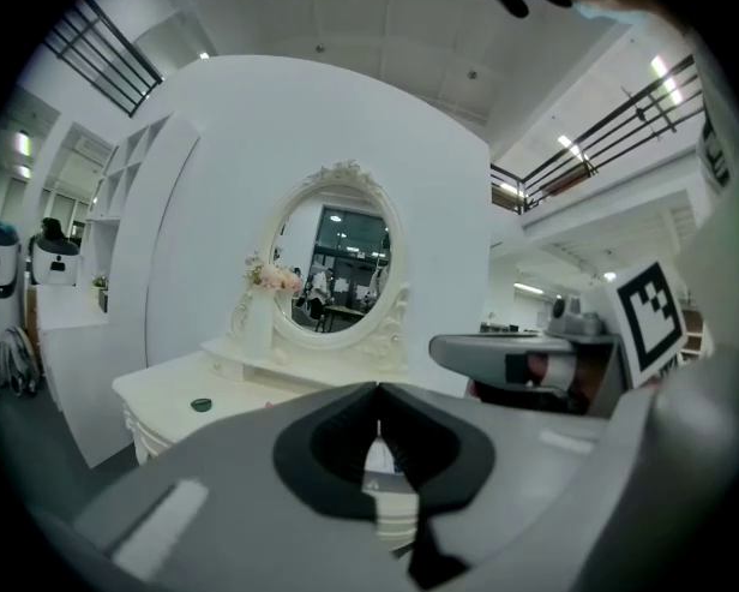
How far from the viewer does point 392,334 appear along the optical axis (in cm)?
62.6

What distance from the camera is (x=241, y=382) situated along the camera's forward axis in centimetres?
49.6

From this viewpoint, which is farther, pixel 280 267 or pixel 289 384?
pixel 280 267

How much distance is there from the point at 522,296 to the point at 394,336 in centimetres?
435.4

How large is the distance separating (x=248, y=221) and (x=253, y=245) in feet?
0.366

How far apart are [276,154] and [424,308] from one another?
3.007ft

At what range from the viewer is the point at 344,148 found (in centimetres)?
62.7

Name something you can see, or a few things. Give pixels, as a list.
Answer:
- oval mirror (335, 255)

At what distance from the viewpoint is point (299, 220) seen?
669 millimetres

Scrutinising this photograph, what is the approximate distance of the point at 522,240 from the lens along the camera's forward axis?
2181 mm

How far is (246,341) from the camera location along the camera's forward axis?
0.512 m

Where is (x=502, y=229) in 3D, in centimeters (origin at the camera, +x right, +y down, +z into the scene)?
(192.9, -95.7, 219.2)

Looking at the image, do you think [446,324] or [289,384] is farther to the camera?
[446,324]

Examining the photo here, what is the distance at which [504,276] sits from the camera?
3.282 metres

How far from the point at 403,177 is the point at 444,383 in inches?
33.53

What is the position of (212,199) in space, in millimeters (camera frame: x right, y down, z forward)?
(-733, -445, 627)

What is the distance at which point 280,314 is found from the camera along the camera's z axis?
0.615 m
